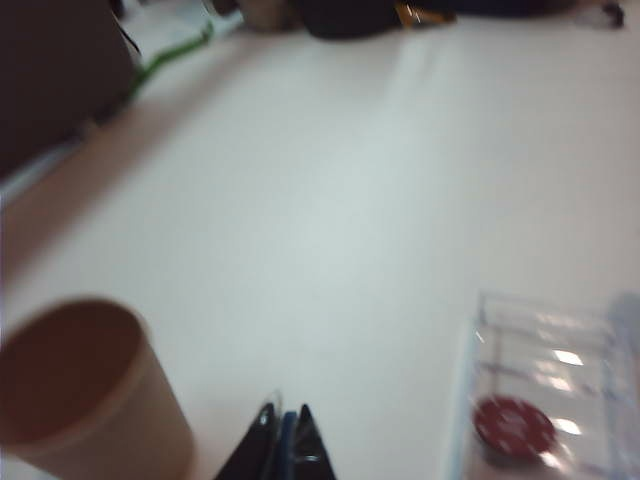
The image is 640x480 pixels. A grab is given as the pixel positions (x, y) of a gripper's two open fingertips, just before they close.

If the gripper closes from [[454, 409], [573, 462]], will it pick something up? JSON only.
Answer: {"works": true}

